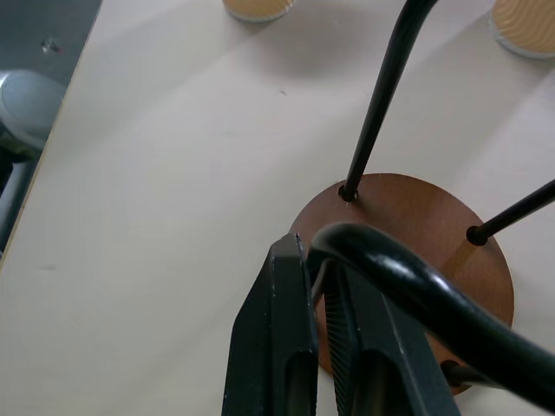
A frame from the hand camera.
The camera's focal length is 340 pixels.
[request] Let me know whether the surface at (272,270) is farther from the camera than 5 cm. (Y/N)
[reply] Y
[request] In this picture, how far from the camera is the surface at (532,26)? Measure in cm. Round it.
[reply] 20 cm
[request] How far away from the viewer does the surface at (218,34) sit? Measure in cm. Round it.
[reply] 23 cm
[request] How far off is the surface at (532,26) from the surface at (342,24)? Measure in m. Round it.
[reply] 0.11 m
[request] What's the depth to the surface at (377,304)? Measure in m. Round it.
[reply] 0.07 m
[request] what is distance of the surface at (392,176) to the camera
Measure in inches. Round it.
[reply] 7 in
